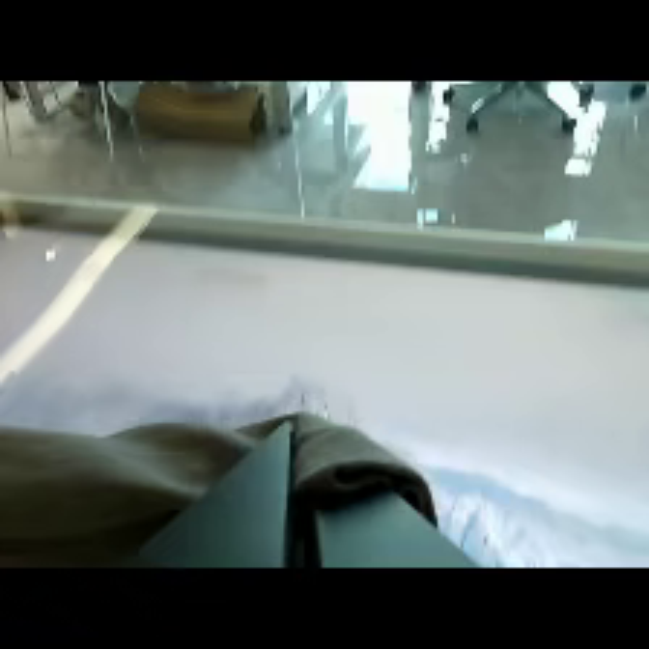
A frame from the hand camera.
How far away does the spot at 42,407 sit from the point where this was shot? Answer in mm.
Around 944 mm.
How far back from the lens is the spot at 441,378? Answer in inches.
It's about 35.6 in away.
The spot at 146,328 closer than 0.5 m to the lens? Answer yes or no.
no
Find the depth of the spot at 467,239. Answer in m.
I'd estimate 1.120 m.
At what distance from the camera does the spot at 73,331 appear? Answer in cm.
It's about 106.7 cm away.
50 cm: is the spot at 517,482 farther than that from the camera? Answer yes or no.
yes
